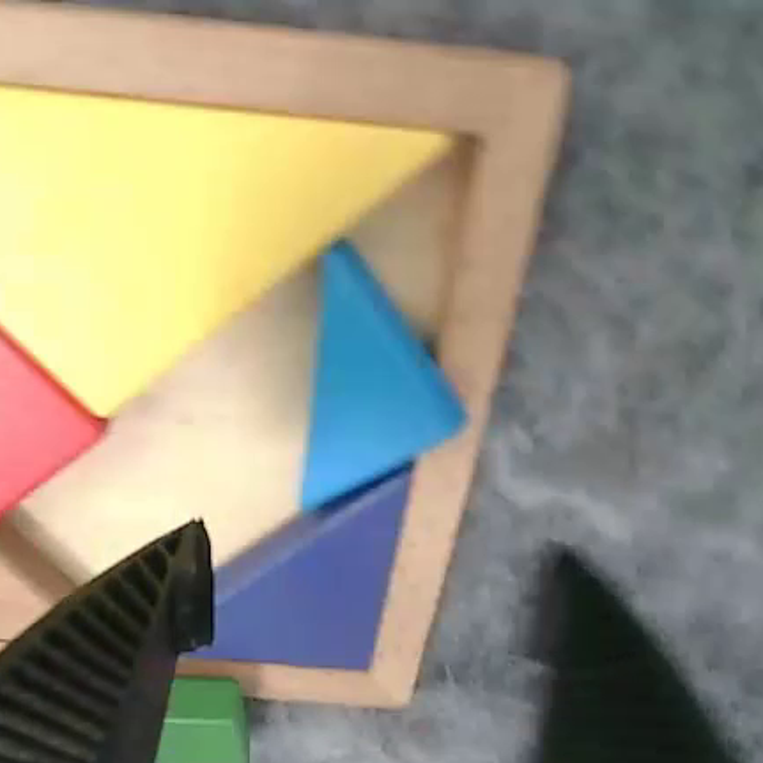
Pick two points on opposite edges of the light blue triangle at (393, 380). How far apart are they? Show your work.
True span ≈ 2.4 cm
Endpoints: (313, 375), (451, 385)
Apparent span = sqrt((451 - 313)^2 + (385 - 375)^2) = 138 px
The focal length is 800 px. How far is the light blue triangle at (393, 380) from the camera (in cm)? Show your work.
Distance = focal length * true span / apparent span = 800 * 2.4 / 138 = 13.9 cm
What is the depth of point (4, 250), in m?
0.135
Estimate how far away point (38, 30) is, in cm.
11.9
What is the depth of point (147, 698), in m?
0.103
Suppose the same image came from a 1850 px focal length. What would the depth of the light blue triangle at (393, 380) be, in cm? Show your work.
Distance = focal length * true span / apparent span = 1850 * 2.4 / 138 = 32.2 cm
